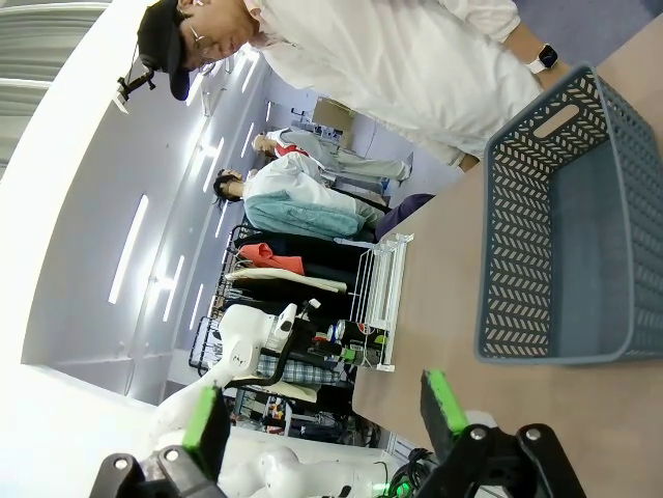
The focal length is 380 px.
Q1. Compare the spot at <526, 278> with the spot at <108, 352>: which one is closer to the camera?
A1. The spot at <526, 278> is nearer the lens.

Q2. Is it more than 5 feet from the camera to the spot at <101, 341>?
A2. yes

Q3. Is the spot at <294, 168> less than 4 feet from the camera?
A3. no

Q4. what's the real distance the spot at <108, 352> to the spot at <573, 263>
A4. I get 11.4 feet.

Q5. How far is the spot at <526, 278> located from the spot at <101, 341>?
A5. Around 10.7 feet, point to point.

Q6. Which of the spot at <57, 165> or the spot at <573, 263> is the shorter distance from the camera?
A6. The spot at <573, 263> is in front.

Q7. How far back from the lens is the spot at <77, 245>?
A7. It's 7.3 feet away.

